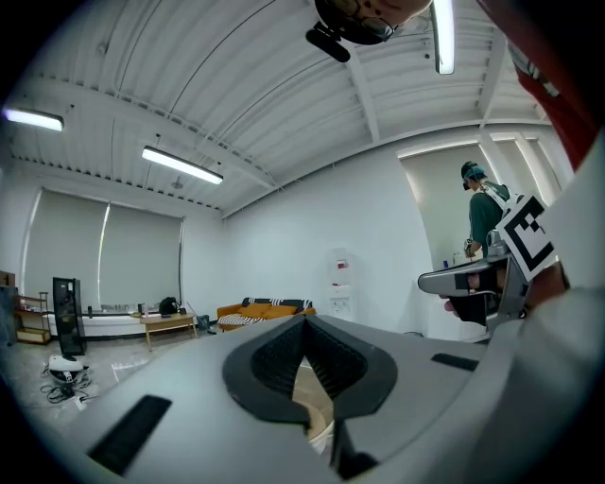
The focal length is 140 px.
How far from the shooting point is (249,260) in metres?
2.821

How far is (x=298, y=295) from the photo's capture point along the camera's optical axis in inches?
85.58

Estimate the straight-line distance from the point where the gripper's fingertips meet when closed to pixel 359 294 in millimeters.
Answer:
1866

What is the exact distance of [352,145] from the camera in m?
1.768

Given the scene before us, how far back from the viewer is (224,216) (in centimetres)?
325.2

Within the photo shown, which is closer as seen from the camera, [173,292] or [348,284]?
[348,284]

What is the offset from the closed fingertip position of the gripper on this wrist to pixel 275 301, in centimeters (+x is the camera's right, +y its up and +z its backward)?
(-47.0, -89.8, -221.1)

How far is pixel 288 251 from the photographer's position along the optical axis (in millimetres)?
2349

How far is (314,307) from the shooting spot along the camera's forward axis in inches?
79.56

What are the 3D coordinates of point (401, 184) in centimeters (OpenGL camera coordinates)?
(128.6, 79.1, -157.9)

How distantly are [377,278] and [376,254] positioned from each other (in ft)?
0.970

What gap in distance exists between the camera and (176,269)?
2446mm

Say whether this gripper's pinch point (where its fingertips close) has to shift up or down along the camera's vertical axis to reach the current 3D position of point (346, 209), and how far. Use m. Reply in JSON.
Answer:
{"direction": "up", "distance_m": 0.557}

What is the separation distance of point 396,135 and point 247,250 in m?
3.222

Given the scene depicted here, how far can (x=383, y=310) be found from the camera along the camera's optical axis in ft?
5.104

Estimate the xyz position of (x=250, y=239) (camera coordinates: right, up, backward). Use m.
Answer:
(-1.067, 0.114, -2.852)

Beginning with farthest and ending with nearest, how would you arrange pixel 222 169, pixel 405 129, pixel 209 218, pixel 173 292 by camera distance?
pixel 209 218
pixel 173 292
pixel 222 169
pixel 405 129

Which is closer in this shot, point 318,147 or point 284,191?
point 318,147

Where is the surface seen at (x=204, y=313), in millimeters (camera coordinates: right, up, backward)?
(-2177, -1517, -2645)

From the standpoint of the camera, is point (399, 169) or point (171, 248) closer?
point (399, 169)

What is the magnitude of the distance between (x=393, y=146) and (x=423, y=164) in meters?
0.502

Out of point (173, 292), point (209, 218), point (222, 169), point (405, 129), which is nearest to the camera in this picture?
point (405, 129)

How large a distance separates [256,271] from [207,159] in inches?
82.97

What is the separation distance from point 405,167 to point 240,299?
3.819m

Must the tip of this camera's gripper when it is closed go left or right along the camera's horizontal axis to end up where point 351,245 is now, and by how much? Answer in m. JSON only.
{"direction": "right", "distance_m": 0.637}

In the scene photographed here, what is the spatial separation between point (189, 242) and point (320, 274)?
9.393 ft

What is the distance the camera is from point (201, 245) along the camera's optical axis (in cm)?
290.2
